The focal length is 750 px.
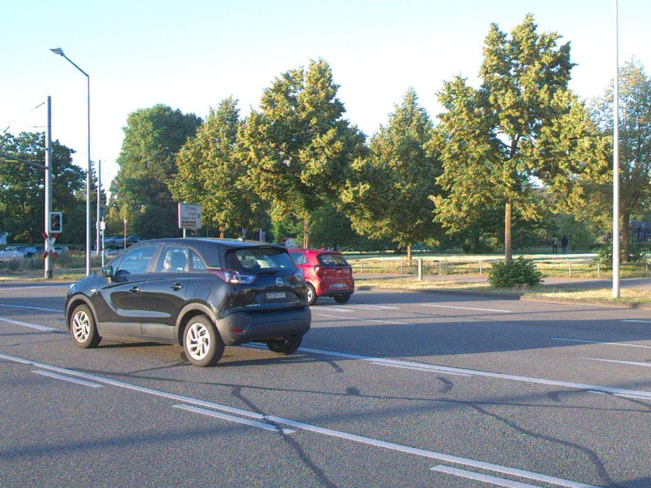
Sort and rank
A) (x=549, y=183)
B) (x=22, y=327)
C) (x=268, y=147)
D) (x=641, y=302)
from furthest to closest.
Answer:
(x=268, y=147) > (x=549, y=183) > (x=641, y=302) > (x=22, y=327)

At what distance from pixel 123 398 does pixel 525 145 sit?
795 inches

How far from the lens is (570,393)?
8.06m

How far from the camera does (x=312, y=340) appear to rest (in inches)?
394

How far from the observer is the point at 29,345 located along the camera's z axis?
11.5m

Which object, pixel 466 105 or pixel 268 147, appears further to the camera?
pixel 268 147

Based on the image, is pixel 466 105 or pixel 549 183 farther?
pixel 549 183

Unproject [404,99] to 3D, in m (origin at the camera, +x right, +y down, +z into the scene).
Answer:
(4.30, -7.53, 40.61)

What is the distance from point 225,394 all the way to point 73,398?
148 centimetres

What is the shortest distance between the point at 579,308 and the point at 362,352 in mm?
10477

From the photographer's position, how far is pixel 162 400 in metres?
7.47

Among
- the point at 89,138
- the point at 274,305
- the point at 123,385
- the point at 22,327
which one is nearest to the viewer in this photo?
the point at 123,385

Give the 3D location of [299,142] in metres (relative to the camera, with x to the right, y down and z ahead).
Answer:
(-1.15, -4.27, 33.07)

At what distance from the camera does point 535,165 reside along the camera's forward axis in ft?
81.7

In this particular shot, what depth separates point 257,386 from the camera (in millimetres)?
8209

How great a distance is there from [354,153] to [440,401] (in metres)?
26.4

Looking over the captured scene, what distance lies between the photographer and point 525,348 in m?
11.5

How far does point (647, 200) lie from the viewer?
105ft

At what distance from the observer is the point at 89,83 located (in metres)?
37.6

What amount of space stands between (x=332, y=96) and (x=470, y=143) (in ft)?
31.4

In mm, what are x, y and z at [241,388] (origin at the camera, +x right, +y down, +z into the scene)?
(-900, 1479, 8126)

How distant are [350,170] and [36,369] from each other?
935 inches

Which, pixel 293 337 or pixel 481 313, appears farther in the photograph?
pixel 481 313
